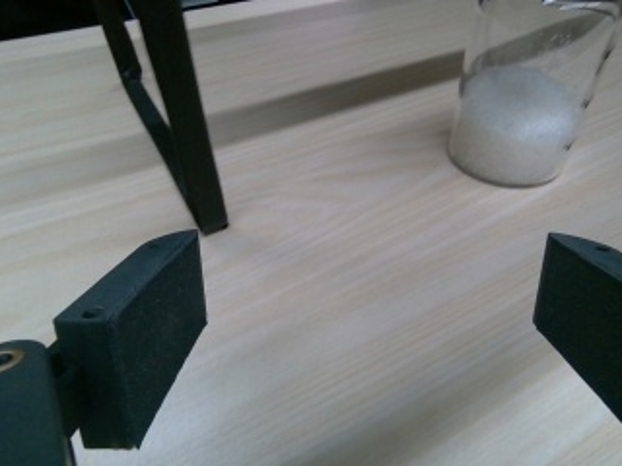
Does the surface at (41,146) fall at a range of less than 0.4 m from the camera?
yes

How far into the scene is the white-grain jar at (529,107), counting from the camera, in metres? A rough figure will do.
Maybe 0.20 m.

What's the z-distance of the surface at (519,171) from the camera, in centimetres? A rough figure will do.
About 21 cm from the camera.

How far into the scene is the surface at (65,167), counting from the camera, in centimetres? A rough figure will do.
It's 25 cm away.

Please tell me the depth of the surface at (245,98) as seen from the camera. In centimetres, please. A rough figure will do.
Looks like 31 cm.

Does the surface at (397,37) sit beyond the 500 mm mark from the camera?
no

